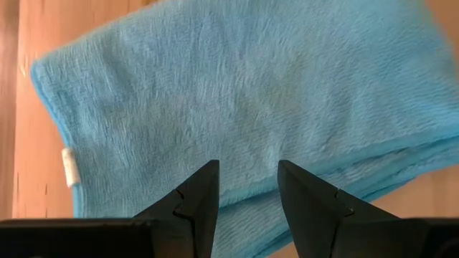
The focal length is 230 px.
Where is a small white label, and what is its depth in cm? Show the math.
Location: (72, 174)
Endpoints: (67, 147), (73, 183)
Apparent size = sqrt((73 - 67)**2 + (183 - 147)**2) = 36 px
Actual size ~ 2.3 cm
Depth = focal length * actual size / apparent size = 230 * 2.3 / 36 = 14.7 cm
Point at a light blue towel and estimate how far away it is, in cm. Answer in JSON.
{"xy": [247, 82], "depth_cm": 14.5}
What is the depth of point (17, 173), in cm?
16.0
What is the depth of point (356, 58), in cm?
14.1
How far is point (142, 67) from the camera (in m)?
0.15
